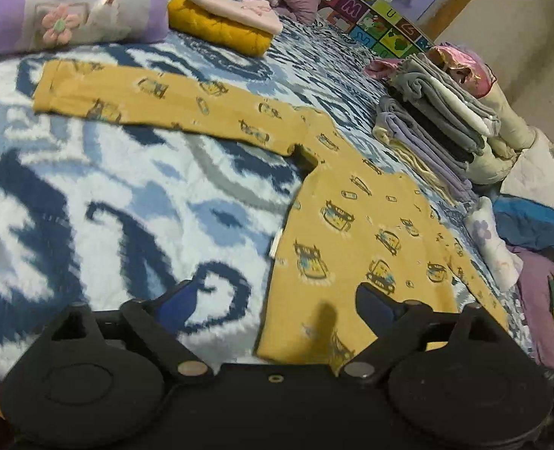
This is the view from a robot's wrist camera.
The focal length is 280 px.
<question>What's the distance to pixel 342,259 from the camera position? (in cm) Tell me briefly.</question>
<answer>That's 22.0 centimetres.</answer>
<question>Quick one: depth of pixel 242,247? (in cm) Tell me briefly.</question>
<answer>17.7 centimetres, roughly.</answer>
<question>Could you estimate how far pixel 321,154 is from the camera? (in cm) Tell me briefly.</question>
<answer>Maybe 29.8 centimetres.</answer>
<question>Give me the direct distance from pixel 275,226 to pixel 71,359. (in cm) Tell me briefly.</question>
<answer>Estimated: 16.5 centimetres.</answer>
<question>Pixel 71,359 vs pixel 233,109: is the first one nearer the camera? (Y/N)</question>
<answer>Y</answer>
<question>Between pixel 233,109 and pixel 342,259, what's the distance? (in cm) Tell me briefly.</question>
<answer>approx 17.1 centimetres</answer>
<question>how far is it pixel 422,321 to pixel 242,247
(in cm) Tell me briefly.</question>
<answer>I'd say 12.0 centimetres.</answer>
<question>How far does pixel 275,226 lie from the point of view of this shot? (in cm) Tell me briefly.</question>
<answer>Close to 20.5 centimetres.</answer>
